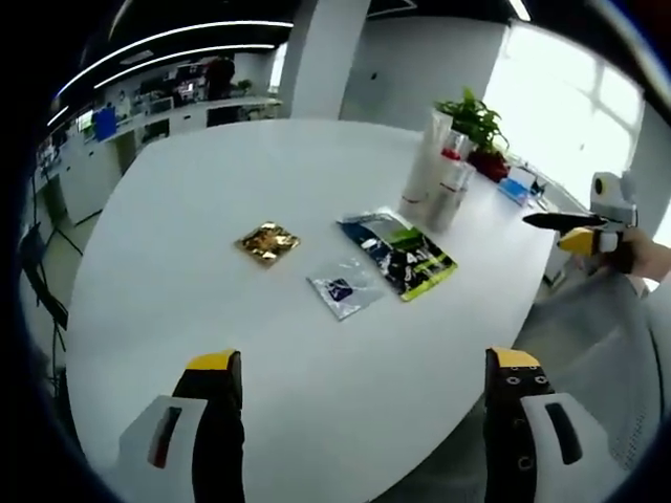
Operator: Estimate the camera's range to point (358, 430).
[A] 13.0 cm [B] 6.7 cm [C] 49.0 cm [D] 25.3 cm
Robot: [A] 13.0 cm
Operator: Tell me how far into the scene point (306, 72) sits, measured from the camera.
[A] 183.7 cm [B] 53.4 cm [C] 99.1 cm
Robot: [A] 183.7 cm
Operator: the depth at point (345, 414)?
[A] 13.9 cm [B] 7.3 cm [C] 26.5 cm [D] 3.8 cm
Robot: [A] 13.9 cm
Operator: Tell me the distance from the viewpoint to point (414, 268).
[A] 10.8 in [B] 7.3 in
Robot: [A] 10.8 in
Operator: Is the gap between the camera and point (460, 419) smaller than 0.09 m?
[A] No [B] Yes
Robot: [A] No
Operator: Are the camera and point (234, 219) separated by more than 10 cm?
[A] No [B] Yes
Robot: [B] Yes
